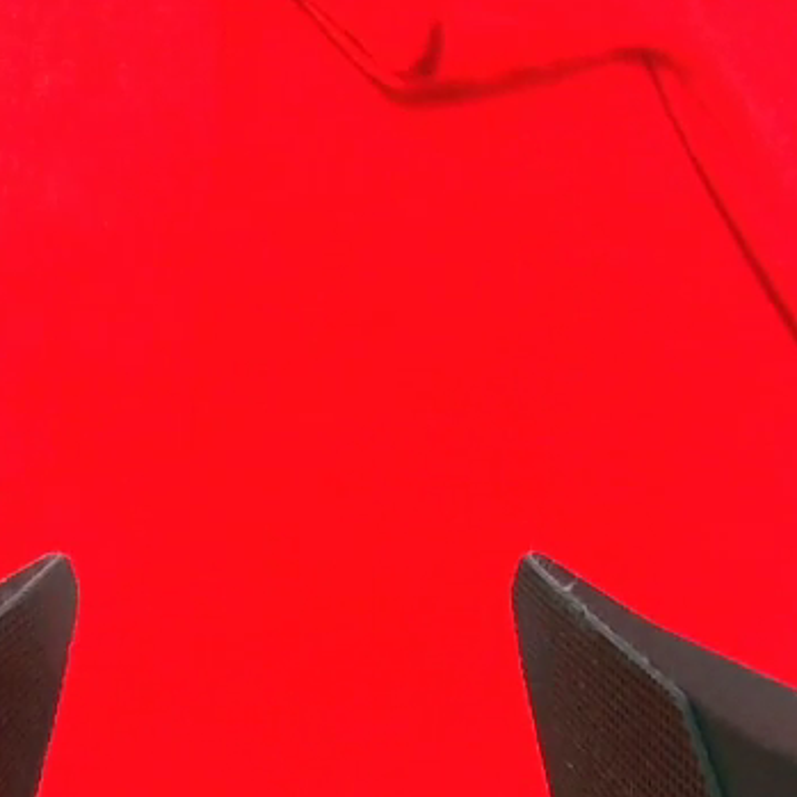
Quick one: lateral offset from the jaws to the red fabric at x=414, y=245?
right by 3.5 centimeters
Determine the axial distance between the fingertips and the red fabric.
13.8 centimeters
